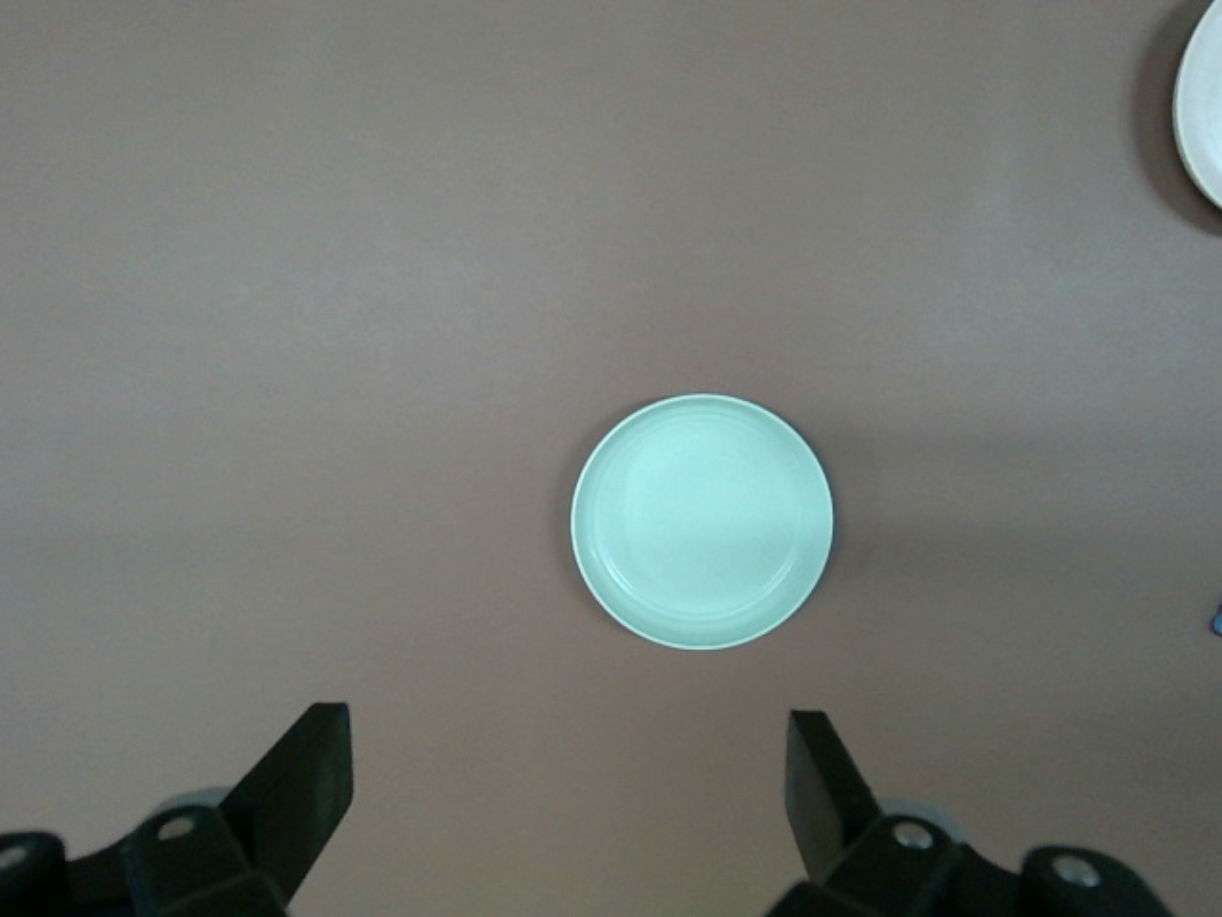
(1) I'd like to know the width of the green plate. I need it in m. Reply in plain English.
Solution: 0.199 m wide.
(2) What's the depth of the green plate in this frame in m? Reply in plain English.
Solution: About 0.585 m from the camera.
